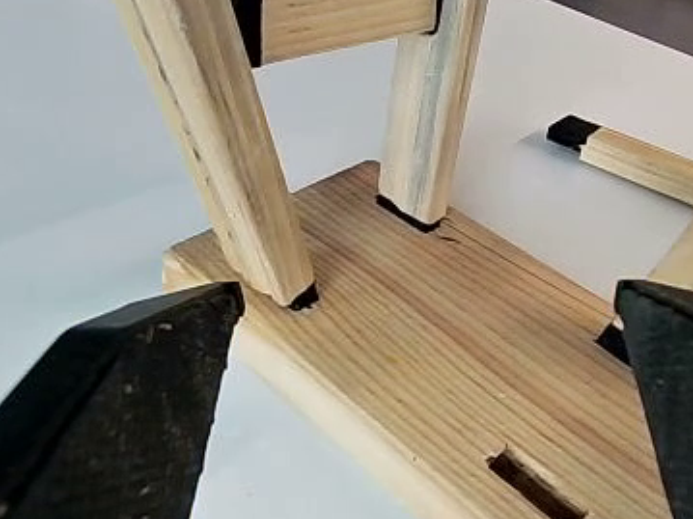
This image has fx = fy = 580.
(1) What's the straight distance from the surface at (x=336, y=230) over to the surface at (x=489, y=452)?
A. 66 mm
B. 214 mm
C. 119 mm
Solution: C.
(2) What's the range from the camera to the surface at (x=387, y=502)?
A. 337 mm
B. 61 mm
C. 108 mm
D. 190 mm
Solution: D.
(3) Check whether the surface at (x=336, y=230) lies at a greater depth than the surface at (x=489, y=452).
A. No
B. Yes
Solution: B.
